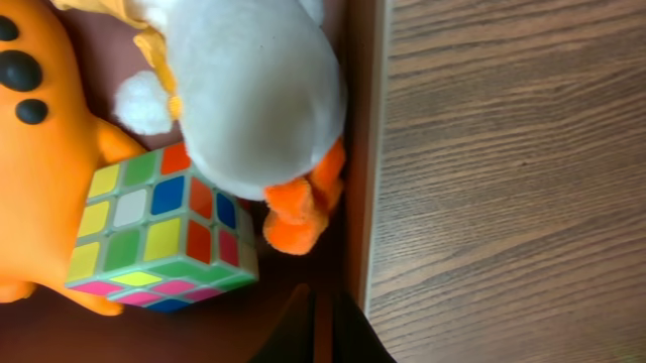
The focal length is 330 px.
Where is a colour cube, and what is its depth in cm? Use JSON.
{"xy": [165, 252], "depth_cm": 12.0}
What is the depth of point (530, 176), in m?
0.197
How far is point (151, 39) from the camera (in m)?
0.120
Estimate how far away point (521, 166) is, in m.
0.194
